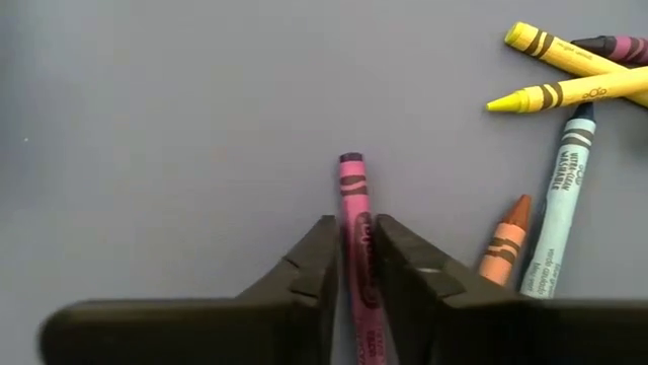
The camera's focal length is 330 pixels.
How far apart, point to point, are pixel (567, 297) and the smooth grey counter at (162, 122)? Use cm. About 14.4 cm.
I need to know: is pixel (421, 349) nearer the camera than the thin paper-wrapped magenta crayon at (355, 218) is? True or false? True.
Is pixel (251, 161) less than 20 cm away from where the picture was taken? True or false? True.
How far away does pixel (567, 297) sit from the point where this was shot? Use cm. 10.3 cm.
